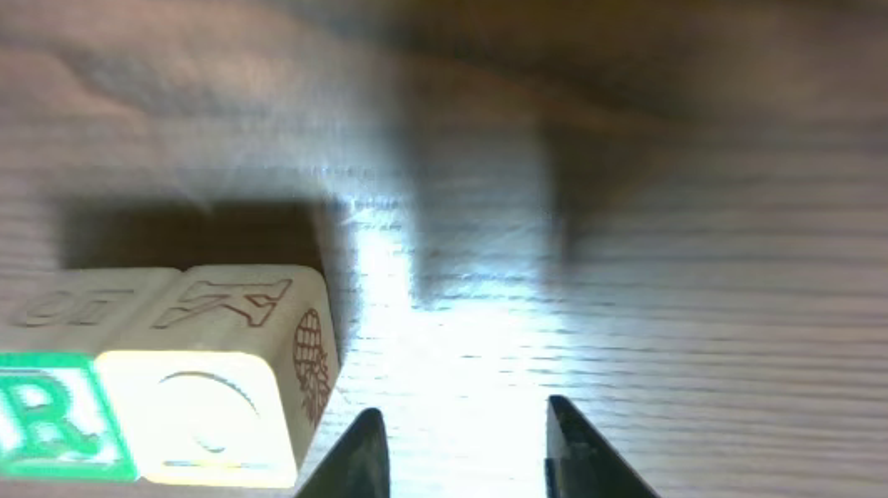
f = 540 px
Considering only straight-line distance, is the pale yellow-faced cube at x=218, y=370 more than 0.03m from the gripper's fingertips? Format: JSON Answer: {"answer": true}
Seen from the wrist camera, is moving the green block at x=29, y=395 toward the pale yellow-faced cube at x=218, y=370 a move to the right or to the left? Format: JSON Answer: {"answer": "right"}
